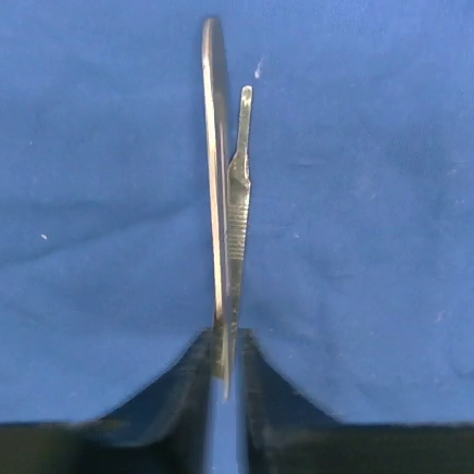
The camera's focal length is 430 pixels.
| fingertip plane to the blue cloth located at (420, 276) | 3.2 centimeters |
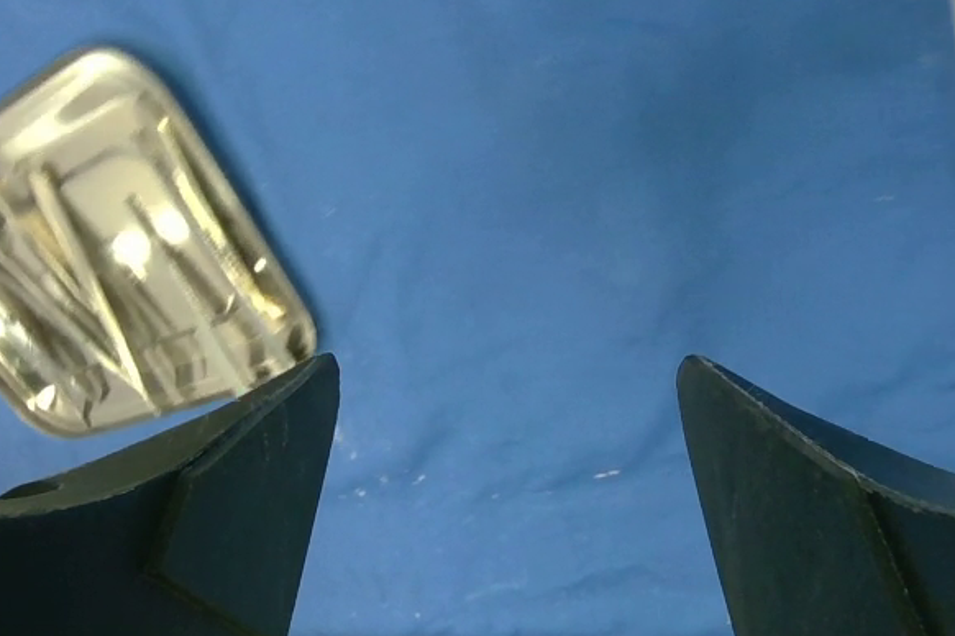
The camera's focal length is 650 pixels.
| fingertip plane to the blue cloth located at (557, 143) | 10.1 centimeters |
